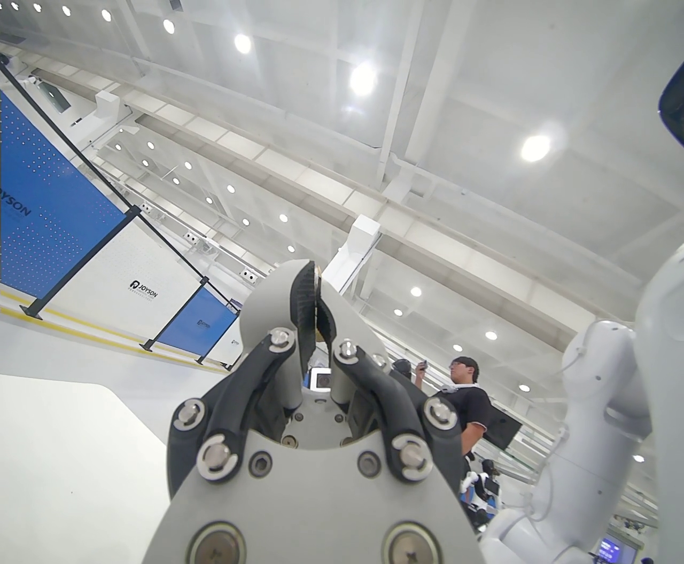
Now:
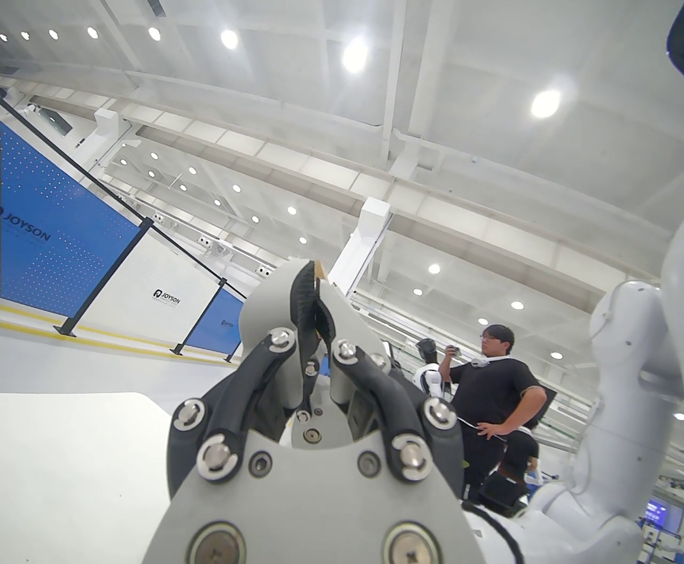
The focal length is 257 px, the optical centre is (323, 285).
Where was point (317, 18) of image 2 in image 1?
[331, 37]
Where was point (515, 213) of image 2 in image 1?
[497, 247]
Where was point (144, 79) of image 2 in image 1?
[151, 68]
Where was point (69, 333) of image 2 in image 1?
[36, 315]
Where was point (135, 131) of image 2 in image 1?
[135, 118]
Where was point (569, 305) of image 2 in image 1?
[540, 340]
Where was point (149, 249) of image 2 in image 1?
[133, 238]
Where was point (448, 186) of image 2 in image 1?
[436, 214]
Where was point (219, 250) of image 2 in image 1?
[204, 248]
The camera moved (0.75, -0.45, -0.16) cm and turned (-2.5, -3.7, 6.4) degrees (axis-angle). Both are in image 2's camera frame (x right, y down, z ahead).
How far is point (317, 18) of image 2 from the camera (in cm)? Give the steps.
Match in image 1: (331, 37)
Lens distortion: too large to triangulate
Depth ≈ 565.5 cm
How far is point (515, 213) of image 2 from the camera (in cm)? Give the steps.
Match in image 1: (497, 247)
Lens distortion: too large to triangulate
Depth ≈ 697.5 cm
